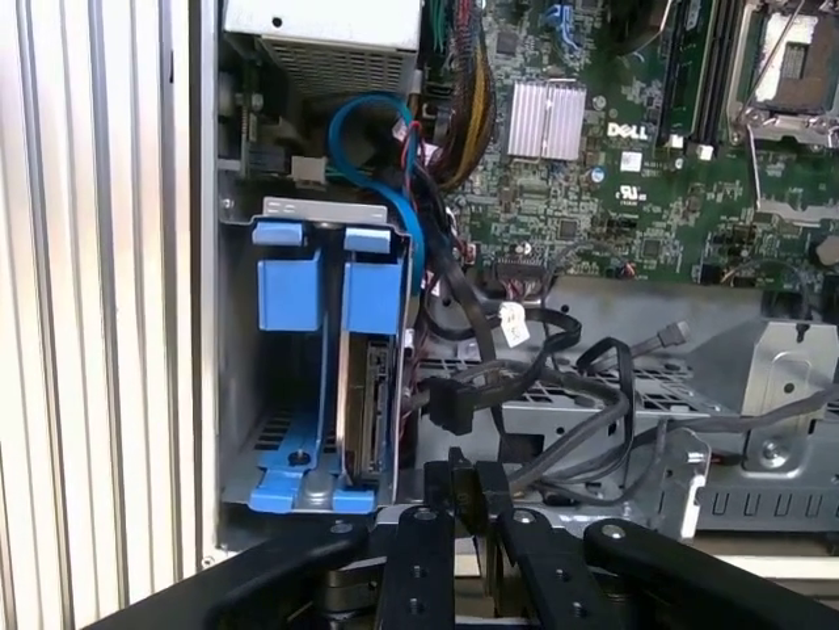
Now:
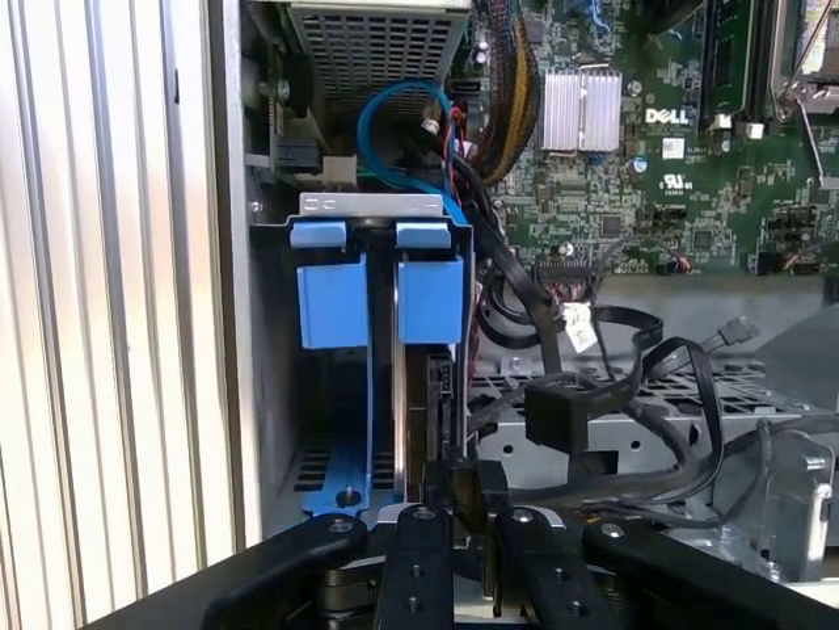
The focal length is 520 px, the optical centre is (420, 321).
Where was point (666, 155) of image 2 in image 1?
[624, 167]
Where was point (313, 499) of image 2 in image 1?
[269, 457]
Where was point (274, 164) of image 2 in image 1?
[245, 167]
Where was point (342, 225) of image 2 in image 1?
[299, 227]
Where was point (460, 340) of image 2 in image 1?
[396, 332]
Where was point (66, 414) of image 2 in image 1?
[56, 365]
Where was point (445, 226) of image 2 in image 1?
[387, 233]
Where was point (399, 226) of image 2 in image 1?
[348, 231]
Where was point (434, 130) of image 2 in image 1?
[400, 137]
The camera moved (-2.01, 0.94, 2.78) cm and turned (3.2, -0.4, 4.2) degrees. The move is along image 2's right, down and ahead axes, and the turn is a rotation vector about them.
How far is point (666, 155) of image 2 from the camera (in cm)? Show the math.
Match in image 1: (624, 167)
Lens distortion: small
Corrected for the turn = (624, 167) rotated by (-3.2, 0.4, -4.2) degrees = (614, 183)
Shift in x = 614 − 666 = -52 px
Pixels from centre = 614 − 420 = 194 px
Depth = (focal length × move right − pixels from centre × move ahead) / shift = (520 × (-2.01) − 194 × 2.78) / (-52) = (-1045.2 − 539.32) / (-52) = -1584.52 / (-52) = 30.5 cm
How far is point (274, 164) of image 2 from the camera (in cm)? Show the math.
Match in image 1: (245, 167)
Lens distortion: small
Corrected for the turn = (245, 167) rotated by (-3.2, 0.4, -4.2) degrees = (242, 211)
Shift in y = 211 − 164 = 47 px
Pixels from centre = 211 − 321 = -110 px
Depth = (focal length × move down − pixels from centre × move ahead) / shift = (520 × 0.94 − (-110) × 2.78) / 47 = (488.8 − (-305.8)) / 47 = 794.6 / 47 = 16.9 cm
